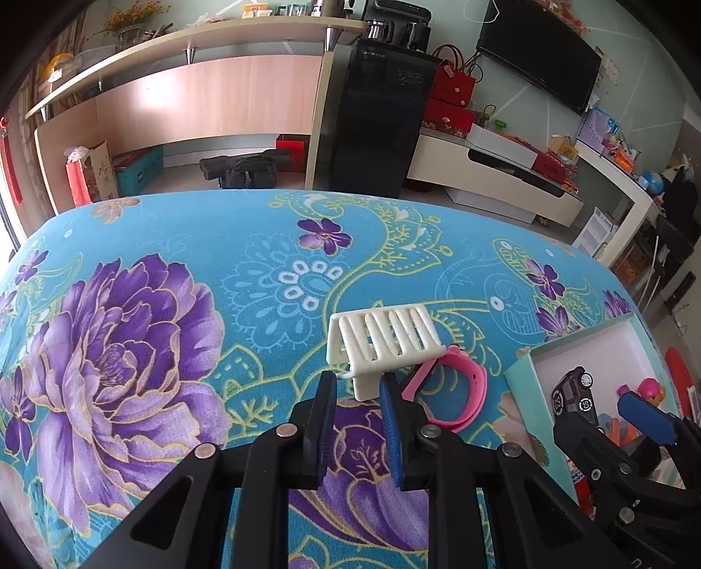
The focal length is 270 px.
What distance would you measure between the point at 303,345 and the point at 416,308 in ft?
0.225

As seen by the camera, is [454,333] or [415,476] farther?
[454,333]

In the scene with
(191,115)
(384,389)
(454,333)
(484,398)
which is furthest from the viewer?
(191,115)

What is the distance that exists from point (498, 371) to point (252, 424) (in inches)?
6.48

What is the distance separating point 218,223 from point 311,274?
0.105 metres

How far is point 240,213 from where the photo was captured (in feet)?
0.713

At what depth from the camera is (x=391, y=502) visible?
111mm

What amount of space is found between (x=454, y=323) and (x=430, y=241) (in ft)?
0.289

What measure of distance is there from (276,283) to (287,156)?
1.014 m

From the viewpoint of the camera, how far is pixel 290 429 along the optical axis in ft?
0.240

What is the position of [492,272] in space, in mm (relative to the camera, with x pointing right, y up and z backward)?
(131, 35, -232)

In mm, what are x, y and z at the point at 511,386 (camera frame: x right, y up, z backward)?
(110, -54, -161)

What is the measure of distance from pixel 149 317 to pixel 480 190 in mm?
1433

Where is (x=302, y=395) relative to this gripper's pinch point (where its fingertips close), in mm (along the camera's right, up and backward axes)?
(-28, -12, -8)

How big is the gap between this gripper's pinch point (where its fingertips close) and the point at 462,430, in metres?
0.075

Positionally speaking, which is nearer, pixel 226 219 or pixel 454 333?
pixel 454 333

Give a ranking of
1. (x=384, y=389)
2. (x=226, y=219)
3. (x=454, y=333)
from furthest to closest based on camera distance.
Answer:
1. (x=226, y=219)
2. (x=454, y=333)
3. (x=384, y=389)

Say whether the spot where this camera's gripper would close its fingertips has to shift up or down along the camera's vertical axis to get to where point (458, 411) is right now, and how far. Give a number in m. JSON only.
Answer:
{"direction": "down", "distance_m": 0.029}

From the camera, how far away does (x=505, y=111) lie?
1091 millimetres

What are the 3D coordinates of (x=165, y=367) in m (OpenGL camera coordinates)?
(-0.112, -0.034, -0.127)

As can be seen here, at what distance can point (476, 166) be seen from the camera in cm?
106.1

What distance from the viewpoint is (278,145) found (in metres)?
1.052

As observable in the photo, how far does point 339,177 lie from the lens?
3.453ft

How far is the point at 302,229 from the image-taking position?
21.3cm

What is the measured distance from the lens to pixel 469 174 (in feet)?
3.608

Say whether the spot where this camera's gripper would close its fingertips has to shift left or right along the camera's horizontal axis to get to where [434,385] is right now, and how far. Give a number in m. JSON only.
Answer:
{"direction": "right", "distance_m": 0.050}
